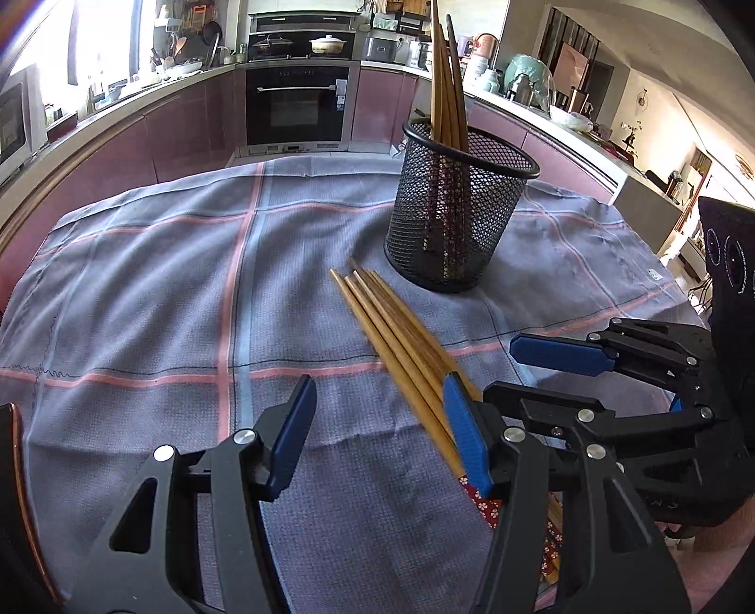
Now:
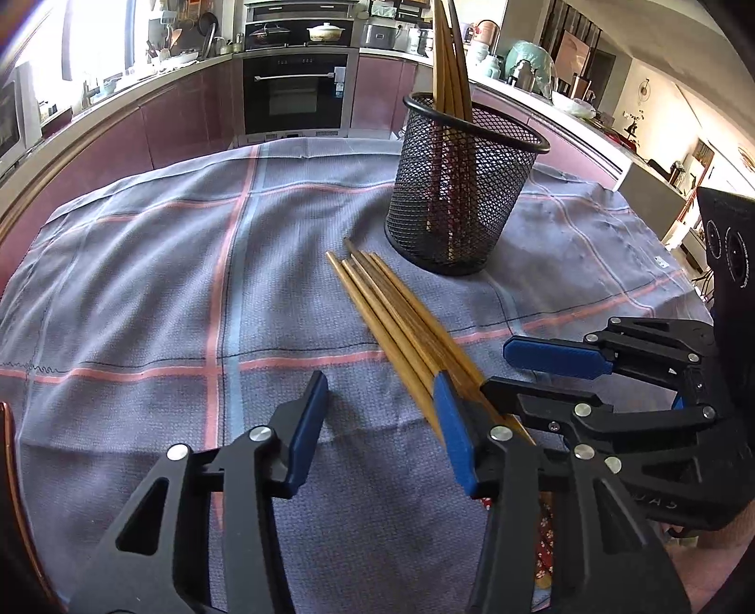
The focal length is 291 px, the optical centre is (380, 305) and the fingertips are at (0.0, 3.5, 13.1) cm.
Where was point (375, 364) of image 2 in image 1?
[375, 374]
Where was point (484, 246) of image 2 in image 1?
[478, 265]
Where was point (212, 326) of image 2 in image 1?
[223, 337]
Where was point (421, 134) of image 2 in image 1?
[419, 160]
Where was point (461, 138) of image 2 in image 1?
[456, 161]
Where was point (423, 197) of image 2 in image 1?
[420, 217]
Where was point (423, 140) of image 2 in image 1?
[421, 164]
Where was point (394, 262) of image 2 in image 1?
[392, 280]
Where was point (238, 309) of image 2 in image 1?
[247, 322]
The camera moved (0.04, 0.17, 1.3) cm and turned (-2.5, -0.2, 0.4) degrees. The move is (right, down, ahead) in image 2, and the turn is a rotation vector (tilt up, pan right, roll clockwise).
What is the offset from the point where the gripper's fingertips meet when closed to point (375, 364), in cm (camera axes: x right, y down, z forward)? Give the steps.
Same point in image 1: (375, 374)
Lens distortion: small
With the camera's turn undone = (375, 374) rotated by (2.5, 0.2, -0.4) degrees = (376, 361)
Parallax in y = 361 - 364 = -3 px, too small to triangulate
Depth by eye: about 13.7 cm
Right of the camera = (x - centre x) * depth / focal length = (375 - 380) * 13.7 / 291 = -0.2 cm
Down from the camera = (y - centre y) * depth / focal length = (364 - 305) * 13.7 / 291 = 2.8 cm
From the fingertips = (right, down, depth) - fingertips = (-0.2, 2.8, 13.7) - (0.0, 3.5, 13.1) = (-0.2, -0.7, 0.6) cm
Would closing now pinch that exact spot? maybe
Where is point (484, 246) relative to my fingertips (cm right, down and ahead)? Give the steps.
Same point in image 1: (478, 265)
Lens distortion: small
With the camera's turn undone = (478, 265) rotated by (2.5, 0.2, -0.4) degrees = (479, 251)
Parallax in x = 479 - 484 = -5 px, too small to triangulate
Depth by eye: about 17.5 cm
Right of the camera: about 6.7 cm
Down from the camera: about -3.8 cm
From the fingertips = (right, down, depth) - fingertips = (6.7, -3.8, 17.5) - (0.0, 3.5, 13.1) = (6.7, -7.3, 4.4) cm
Would closing now pinch that exact spot? no
